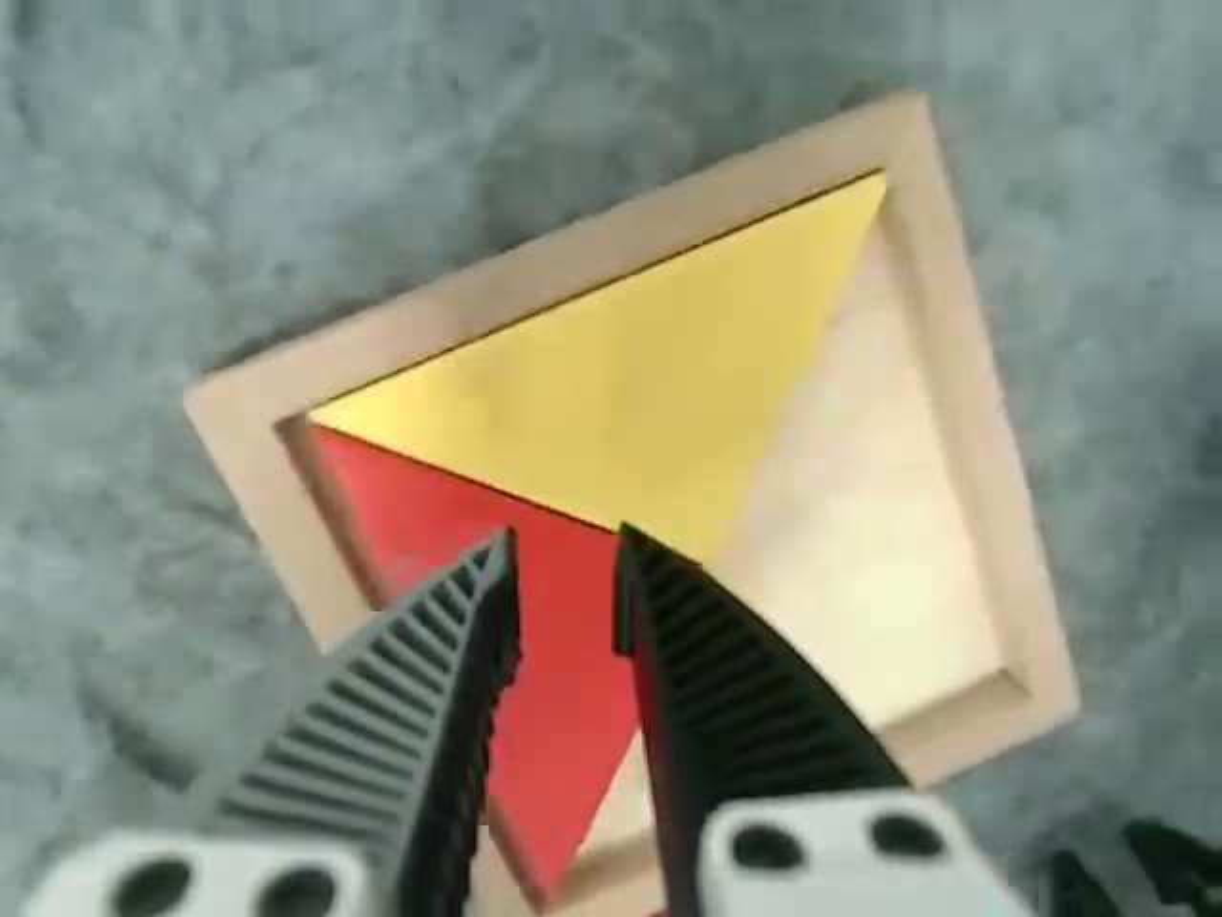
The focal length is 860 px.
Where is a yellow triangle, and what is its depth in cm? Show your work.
Pixel: (631, 402)
Edges: (596, 291), (707, 558)
Size in pixels = √((707 − 596)² + (558 − 291)²) = 289 px
Real size ≈ 4.7 cm
Depth = focal length × real size / size in pixels = 860 × 4.7 / 289 = 14.0 cm
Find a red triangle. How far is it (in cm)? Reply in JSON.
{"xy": [566, 717], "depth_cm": 14.8}
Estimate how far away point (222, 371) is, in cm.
13.5
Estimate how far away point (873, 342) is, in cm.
14.0
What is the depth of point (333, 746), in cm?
8.6
